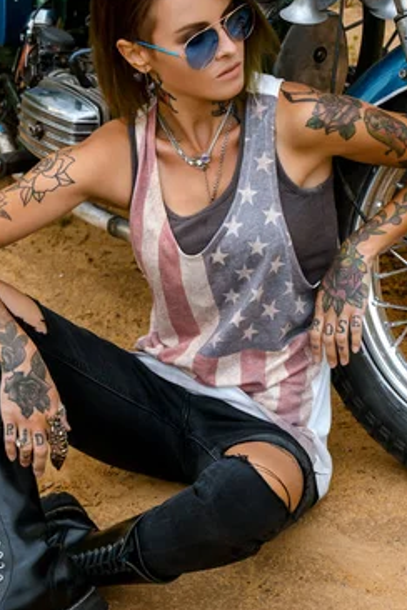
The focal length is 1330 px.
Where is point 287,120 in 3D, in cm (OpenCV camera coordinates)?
(15, -34, 243)

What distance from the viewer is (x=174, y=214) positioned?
2.45m

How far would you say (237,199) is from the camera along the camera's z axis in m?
2.43

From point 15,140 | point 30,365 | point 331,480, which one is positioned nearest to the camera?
point 30,365

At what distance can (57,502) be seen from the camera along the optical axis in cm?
259

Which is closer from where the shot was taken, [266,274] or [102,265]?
[266,274]

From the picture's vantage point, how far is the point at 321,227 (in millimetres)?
2472

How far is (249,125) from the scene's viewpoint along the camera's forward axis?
2.44m

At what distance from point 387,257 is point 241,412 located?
1010mm

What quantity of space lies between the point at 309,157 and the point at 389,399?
0.56m

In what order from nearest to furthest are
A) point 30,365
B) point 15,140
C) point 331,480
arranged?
point 30,365
point 331,480
point 15,140

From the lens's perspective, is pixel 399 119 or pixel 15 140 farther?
pixel 15 140

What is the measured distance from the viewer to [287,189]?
244 centimetres

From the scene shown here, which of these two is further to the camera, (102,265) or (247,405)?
(102,265)

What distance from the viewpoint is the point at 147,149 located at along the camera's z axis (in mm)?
2488

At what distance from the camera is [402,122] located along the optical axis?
2.48 m

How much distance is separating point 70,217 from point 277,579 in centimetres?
178

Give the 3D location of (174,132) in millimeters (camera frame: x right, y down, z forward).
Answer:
(-55, -325, 2497)

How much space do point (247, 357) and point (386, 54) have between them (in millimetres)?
735

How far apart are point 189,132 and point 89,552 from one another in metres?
0.79

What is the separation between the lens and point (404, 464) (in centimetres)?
272

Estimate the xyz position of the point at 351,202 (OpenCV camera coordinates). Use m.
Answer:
(0.30, -0.21, 2.73)

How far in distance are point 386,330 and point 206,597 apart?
2.27 feet
